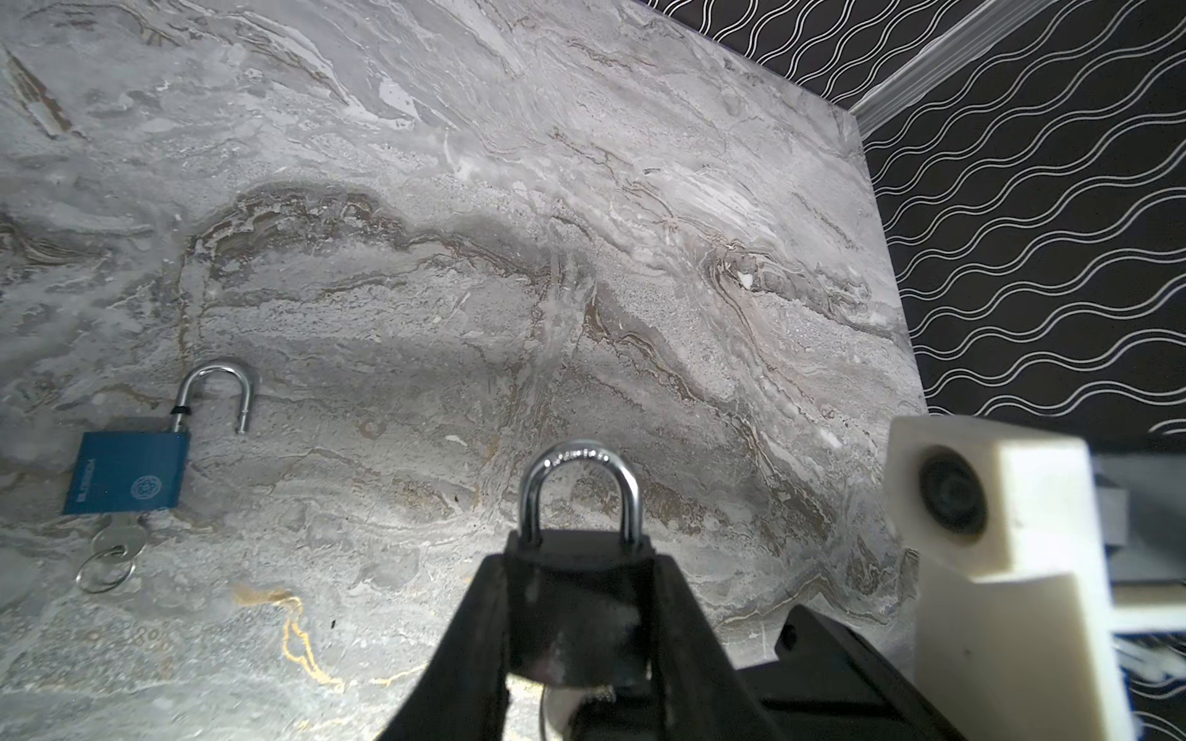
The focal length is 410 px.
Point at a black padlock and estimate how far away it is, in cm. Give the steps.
Pixel: (578, 575)
Opposite edges: (505, 563), (652, 563)
Size in pixels = 652 − 505 = 147 px
Actual size ≈ 3.0 cm
Depth = focal length × actual size ÷ size in pixels = 410 × 3.0 ÷ 147 = 8.4 cm
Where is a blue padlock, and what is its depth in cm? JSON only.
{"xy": [130, 469], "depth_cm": 19.6}
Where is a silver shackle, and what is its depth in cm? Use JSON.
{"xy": [578, 449], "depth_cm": 8.8}
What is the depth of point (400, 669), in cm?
23.2
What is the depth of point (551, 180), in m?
0.36
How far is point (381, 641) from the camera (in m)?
0.23
